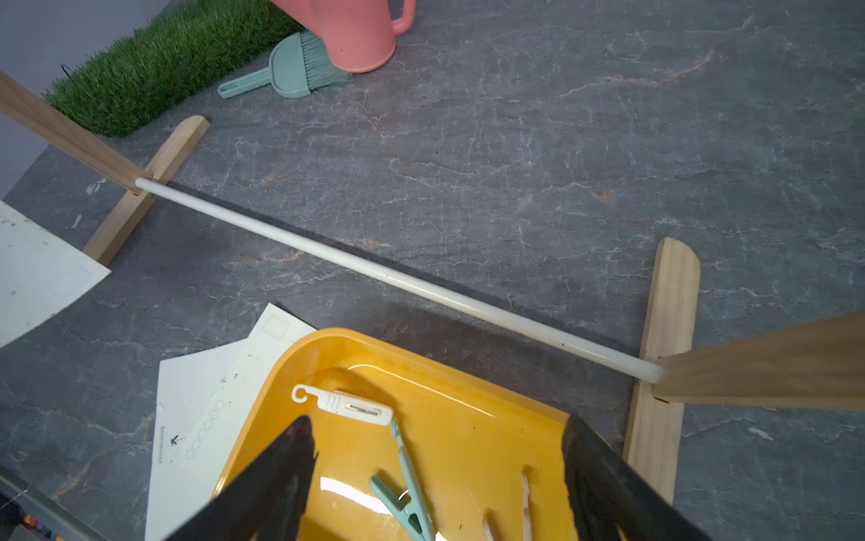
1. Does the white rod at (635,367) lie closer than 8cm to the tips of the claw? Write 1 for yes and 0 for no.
0
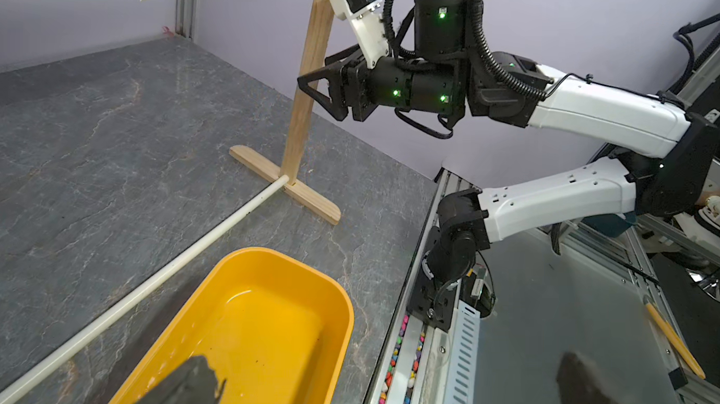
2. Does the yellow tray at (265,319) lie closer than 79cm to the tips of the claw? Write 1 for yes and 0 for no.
1
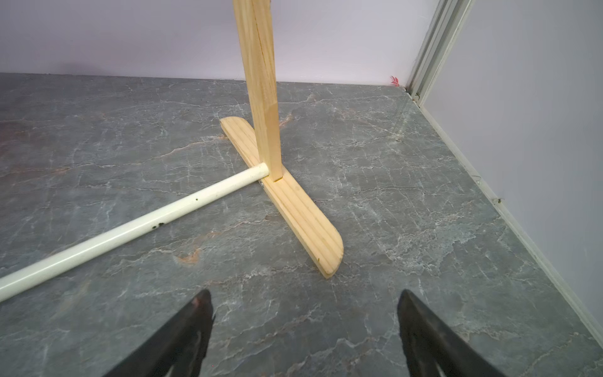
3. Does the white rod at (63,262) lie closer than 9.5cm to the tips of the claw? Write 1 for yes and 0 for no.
0
